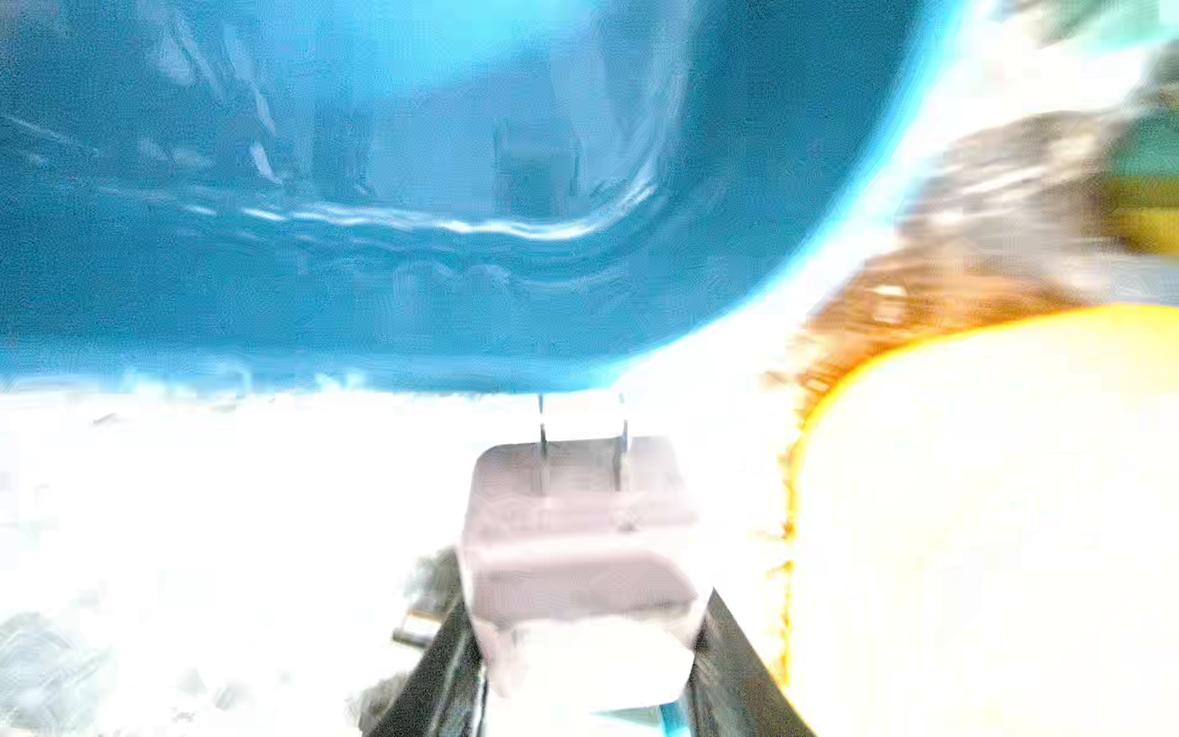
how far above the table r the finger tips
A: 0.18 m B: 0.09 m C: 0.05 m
C
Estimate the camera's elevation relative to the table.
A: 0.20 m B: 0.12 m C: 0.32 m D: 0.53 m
B
